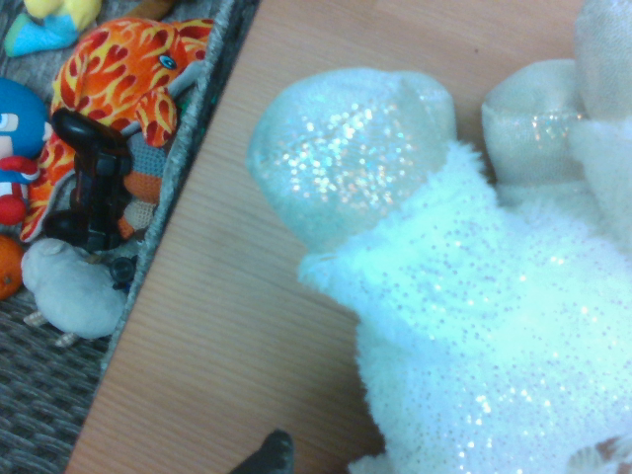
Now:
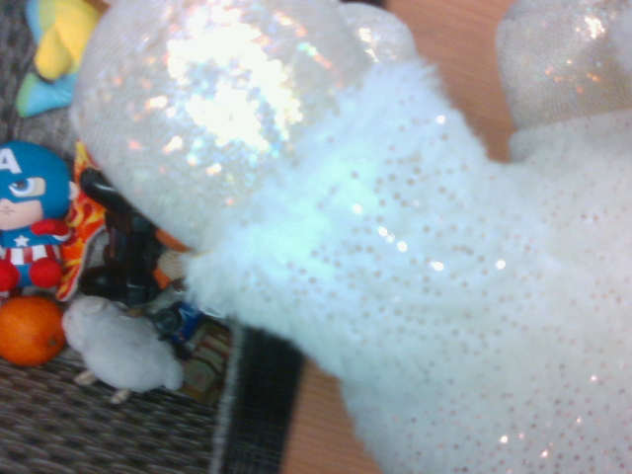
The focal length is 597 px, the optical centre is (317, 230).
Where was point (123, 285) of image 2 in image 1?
[85, 230]
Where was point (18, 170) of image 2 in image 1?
out of view
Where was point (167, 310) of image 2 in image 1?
[126, 259]
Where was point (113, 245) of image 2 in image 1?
[79, 189]
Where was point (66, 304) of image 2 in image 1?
[28, 245]
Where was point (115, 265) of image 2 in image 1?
[79, 209]
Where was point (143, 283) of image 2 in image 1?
[104, 230]
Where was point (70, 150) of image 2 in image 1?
[51, 92]
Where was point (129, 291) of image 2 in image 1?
[89, 236]
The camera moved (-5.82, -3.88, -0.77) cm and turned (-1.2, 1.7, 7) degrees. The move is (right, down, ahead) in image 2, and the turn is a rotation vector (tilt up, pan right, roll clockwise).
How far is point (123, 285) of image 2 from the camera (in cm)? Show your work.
In image 1: (85, 230)
Lens distortion: small
Without the rotation = (85, 230) rotated by (1.2, -1.7, -7) degrees = (65, 247)
Shift in x = 65 − 123 = -58 px
Pixels from centre = 65 − 317 = -252 px
Depth = (focal length × move right − pixels from centre × move ahead) ÷ shift = (597 × (-5.82) − (-252) × (-0.77)) ÷ (-58) = (-3474.54 − 194.04) ÷ (-58) = -3668.58 ÷ (-58) = 63.3 cm
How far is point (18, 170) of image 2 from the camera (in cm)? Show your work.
In image 1: out of view, so can't triangulate
Estimated depth ≈ 59.6 cm
